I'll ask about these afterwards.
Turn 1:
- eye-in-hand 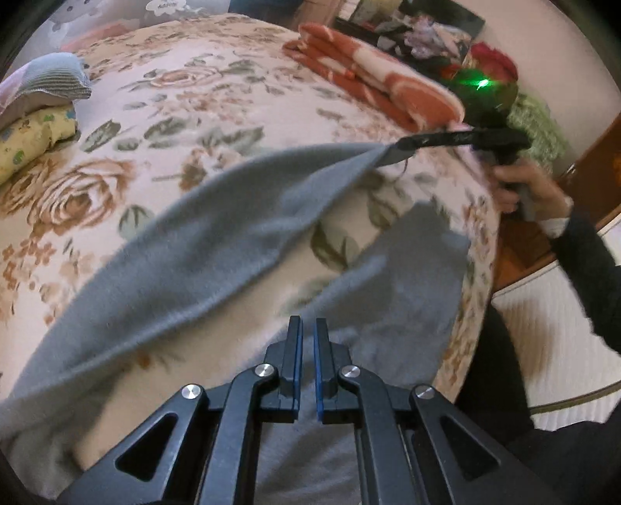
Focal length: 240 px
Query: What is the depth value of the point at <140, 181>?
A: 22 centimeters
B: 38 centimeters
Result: A: 22 centimeters
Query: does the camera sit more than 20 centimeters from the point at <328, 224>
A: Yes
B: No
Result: A: Yes
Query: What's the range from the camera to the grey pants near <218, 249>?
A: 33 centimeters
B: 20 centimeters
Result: B: 20 centimeters
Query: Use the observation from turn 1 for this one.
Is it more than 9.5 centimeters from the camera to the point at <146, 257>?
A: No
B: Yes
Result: B: Yes
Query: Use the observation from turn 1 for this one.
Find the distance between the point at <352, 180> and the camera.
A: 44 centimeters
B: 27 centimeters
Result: B: 27 centimeters
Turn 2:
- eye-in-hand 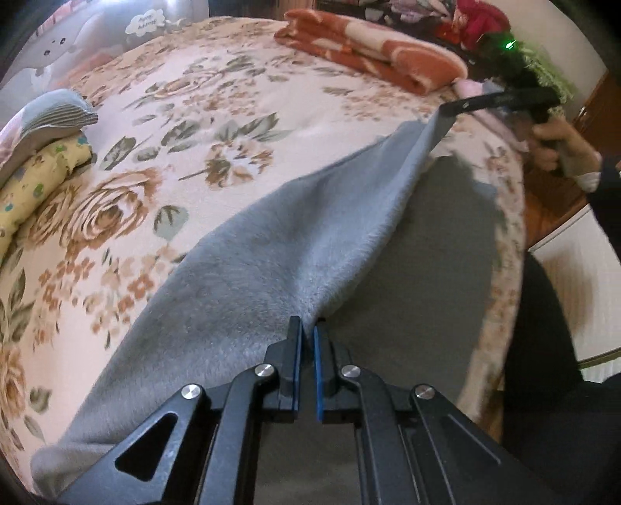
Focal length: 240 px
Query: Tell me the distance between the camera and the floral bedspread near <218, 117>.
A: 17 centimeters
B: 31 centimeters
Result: B: 31 centimeters
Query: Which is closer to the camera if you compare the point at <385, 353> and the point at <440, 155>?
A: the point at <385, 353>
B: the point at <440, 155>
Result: A: the point at <385, 353>
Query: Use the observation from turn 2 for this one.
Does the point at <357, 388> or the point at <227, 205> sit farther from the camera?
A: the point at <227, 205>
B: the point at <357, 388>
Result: A: the point at <227, 205>
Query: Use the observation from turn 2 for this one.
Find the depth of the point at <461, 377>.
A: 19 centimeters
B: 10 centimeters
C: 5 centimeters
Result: A: 19 centimeters
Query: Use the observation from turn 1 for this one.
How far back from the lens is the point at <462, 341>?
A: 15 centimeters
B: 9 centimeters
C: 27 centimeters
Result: C: 27 centimeters
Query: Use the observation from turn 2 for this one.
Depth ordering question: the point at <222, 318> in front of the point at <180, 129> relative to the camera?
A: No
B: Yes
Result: B: Yes
